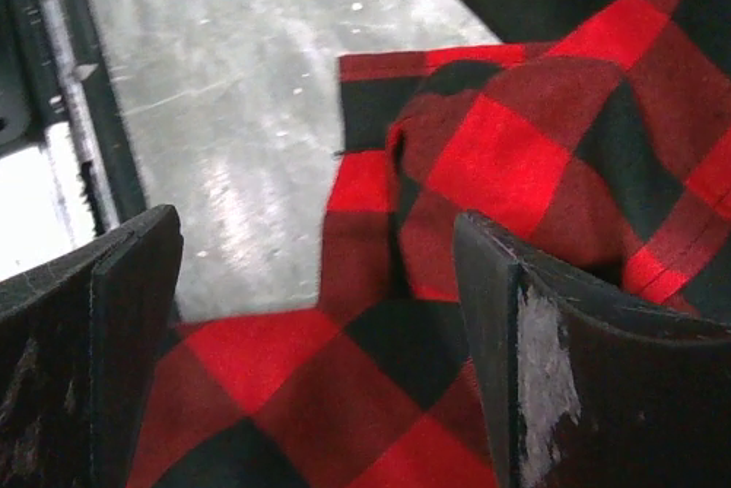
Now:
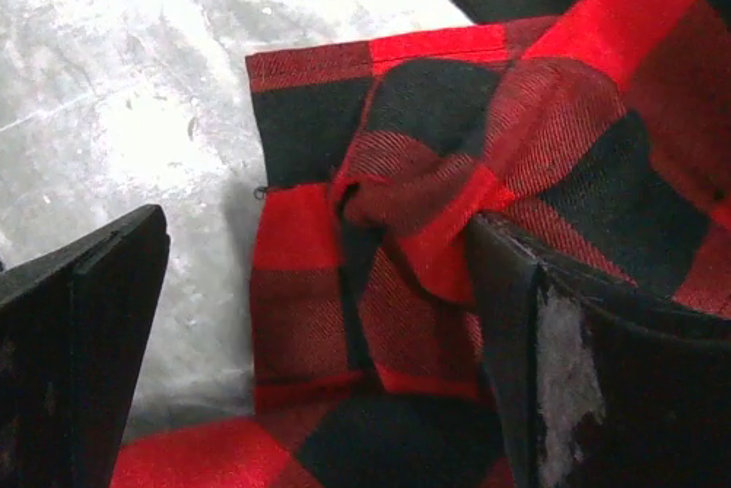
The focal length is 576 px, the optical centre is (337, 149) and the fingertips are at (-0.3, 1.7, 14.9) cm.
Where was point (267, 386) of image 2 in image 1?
[327, 300]
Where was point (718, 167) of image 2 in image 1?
[686, 147]
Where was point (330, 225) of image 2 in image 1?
[385, 181]
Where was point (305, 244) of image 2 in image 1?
[366, 194]
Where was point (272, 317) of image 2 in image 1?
[336, 249]
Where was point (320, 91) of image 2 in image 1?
[386, 84]
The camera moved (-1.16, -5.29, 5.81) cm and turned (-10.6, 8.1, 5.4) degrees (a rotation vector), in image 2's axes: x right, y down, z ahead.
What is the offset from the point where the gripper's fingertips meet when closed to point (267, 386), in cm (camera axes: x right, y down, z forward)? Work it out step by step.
Match in image 1: (327, 300)
Lens distortion: small
Corrected for the turn = (327, 300) rotated by (10.6, -8.1, -5.4) degrees = (255, 195)
Disparity in y = 195 − 386 = -191 px
Pixels from centre = 195 − 149 = 46 px
Depth = (focal length × move down − pixels from centre × move ahead) ÷ disparity = (576 × (-5.29) − 46 × 5.81) ÷ (-191) = (-3047.04 − 267.26) ÷ (-191) = -3314.3 ÷ (-191) = 17.4 cm
Right of the camera = (x − centre x) × depth ÷ focal length = (267 − 337) × 17.4 ÷ 576 = -2.1 cm
Down from the camera = (y − centre y) × depth ÷ focal length = (386 − 149) × 17.4 ÷ 576 = 7.2 cm
Offset = (right, down, depth) − fingertips = (-2.1, 7.2, 17.4) − (-0.3, 1.7, 14.9) = (-1.8, 5.5, 2.5) cm
Would closing now pinch that exact spot? no
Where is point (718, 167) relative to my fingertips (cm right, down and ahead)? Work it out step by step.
Match in image 1: (686, 147)
Lens distortion: small
Corrected for the turn = (686, 147) rotated by (10.6, -8.1, -5.4) degrees = (583, 15)
Disparity in y = 15 − 167 = -152 px
Pixels from centre = 15 − 149 = -134 px
Depth = (focal length × move down − pixels from centre × move ahead) ÷ disparity = (576 × (-5.29) − (-134) × 5.81) ÷ (-152) = (-3047.04 − (-778.54)) ÷ (-152) = -2268.5 ÷ (-152) = 14.9 cm
Right of the camera = (x − centre x) × depth ÷ focal length = (718 − 337) × 14.9 ÷ 576 = 9.9 cm
Down from the camera = (y − centre y) × depth ÷ focal length = (167 − 149) × 14.9 ÷ 576 = 0.5 cm
Offset = (right, down, depth) − fingertips = (9.9, 0.5, 14.9) − (-0.3, 1.7, 14.9) = (10.2, -1.2, 0.0) cm
Would closing now pinch that exact spot? no
